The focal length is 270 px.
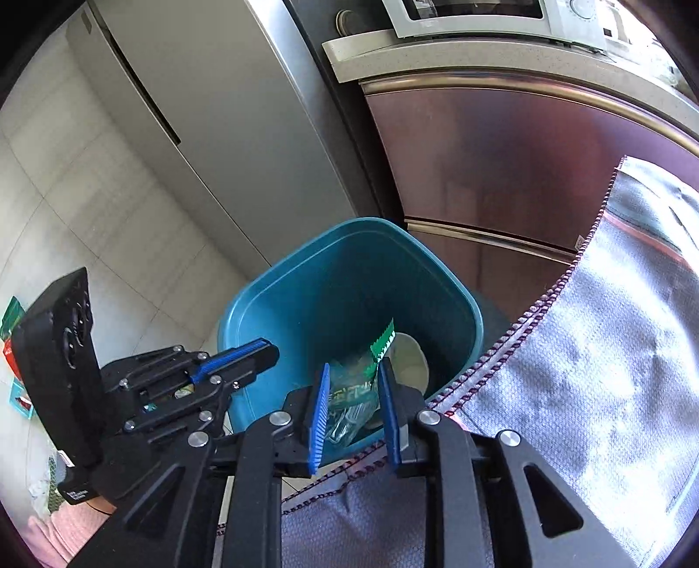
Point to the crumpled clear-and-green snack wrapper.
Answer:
[356, 387]

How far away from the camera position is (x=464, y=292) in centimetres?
16.7

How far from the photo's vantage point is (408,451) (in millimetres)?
68

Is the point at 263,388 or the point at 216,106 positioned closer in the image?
the point at 263,388

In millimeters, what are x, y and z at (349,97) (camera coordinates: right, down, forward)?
(-3, -367, 378)

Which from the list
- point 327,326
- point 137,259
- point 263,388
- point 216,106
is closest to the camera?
point 263,388

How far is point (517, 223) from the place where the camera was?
0.419 metres

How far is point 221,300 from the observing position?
1.340 m

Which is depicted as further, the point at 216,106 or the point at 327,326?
the point at 216,106

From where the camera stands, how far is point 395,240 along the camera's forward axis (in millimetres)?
230

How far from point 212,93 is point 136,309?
1031 mm

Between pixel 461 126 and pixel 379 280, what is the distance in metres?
0.288

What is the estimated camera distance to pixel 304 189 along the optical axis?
515 millimetres

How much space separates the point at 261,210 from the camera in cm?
67.2

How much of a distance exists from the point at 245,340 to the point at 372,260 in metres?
0.151

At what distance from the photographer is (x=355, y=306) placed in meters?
0.322

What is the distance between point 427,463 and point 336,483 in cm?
4.6

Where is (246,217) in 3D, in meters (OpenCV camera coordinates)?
(-0.325, -0.261, 0.755)
